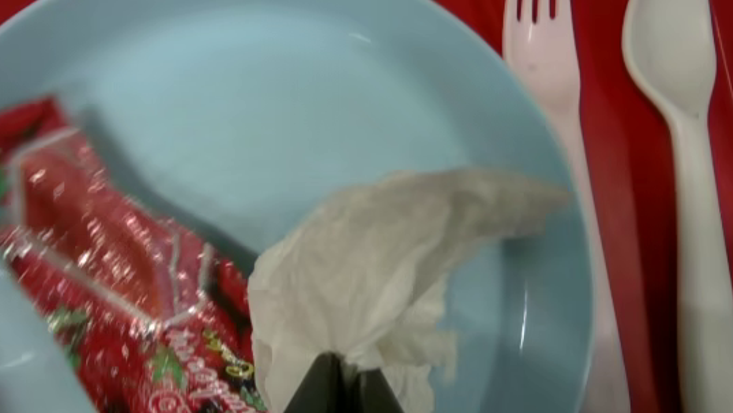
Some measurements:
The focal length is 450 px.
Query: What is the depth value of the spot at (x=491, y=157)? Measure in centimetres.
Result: 13.9 cm
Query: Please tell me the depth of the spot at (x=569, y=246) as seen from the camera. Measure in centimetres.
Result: 13.0 cm
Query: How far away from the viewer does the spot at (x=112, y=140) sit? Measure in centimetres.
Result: 12.7 cm
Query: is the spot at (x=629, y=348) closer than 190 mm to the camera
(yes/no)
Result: yes
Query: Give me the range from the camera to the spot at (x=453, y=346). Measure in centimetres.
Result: 13.5 cm
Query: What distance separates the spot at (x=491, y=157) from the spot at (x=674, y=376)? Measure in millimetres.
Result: 95 mm
